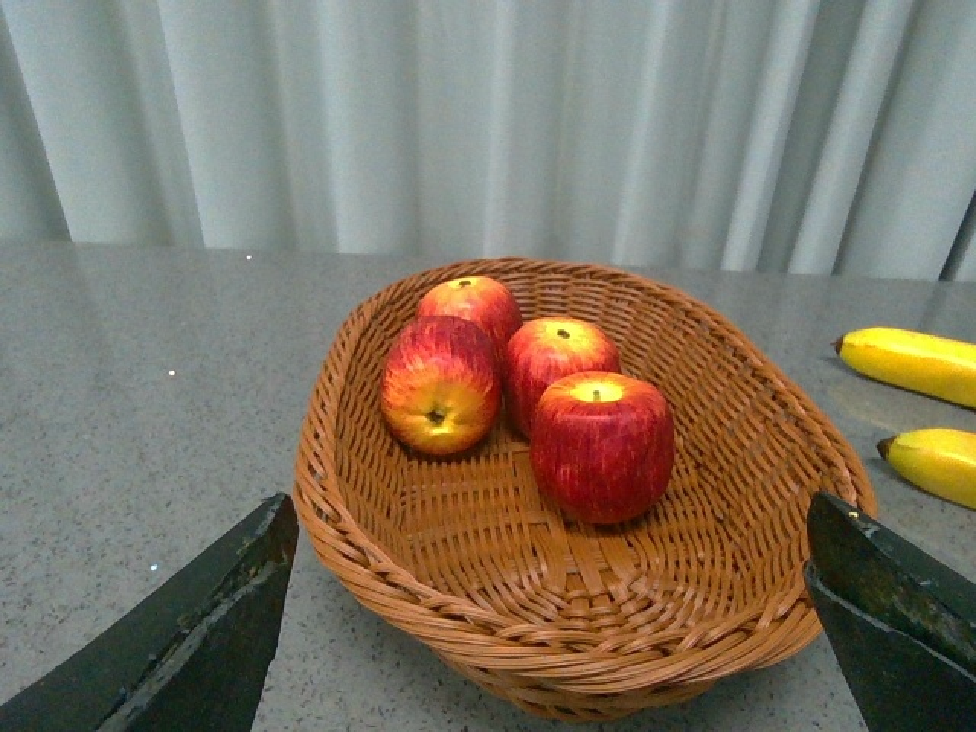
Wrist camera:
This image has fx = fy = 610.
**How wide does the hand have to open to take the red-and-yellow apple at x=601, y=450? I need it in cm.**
6.4 centimetres

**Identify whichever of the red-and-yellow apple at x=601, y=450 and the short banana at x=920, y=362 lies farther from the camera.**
the short banana

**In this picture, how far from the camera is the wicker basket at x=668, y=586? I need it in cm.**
25.9 centimetres

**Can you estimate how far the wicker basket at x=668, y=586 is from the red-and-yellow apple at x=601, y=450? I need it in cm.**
6.5 centimetres

